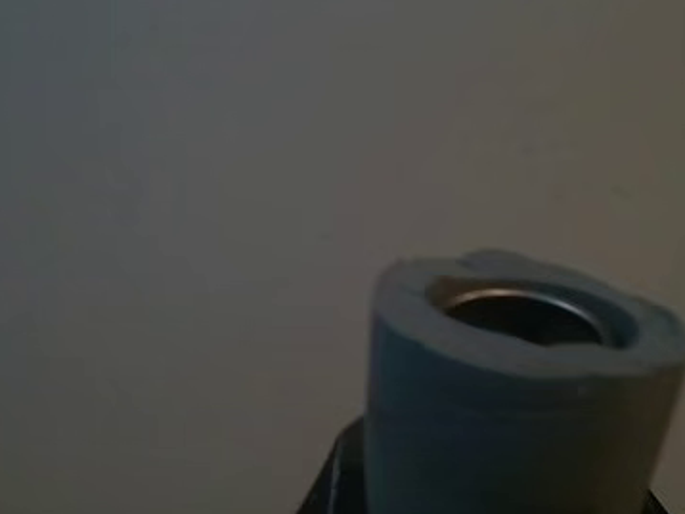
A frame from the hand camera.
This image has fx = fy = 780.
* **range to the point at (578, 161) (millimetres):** 573
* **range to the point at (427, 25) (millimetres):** 524
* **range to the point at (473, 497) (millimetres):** 60
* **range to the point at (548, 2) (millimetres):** 528
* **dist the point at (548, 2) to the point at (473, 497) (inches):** 20.6
